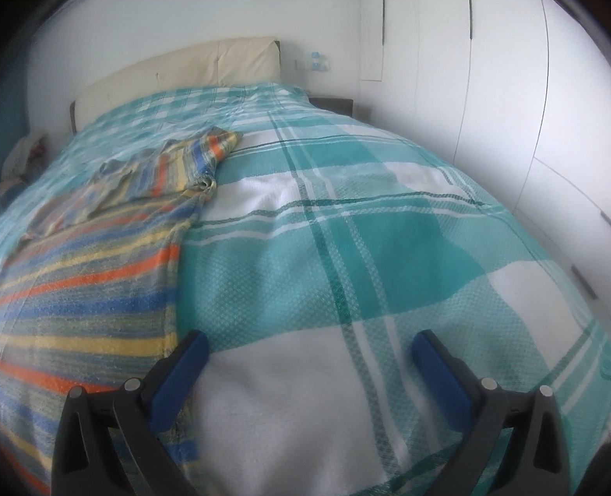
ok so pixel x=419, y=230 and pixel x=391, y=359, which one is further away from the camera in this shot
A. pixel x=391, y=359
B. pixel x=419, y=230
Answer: B
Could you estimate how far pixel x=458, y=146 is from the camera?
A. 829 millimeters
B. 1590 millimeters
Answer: A
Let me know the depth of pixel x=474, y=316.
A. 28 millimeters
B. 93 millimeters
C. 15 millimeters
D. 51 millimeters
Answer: B
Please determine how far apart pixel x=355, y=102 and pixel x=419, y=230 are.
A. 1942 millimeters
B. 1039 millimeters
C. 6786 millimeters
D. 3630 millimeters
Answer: A
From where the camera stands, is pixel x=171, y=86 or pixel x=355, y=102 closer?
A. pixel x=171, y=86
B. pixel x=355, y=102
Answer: A
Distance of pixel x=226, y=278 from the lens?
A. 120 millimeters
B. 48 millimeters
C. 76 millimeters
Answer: A
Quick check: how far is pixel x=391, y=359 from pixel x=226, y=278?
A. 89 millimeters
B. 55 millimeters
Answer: A
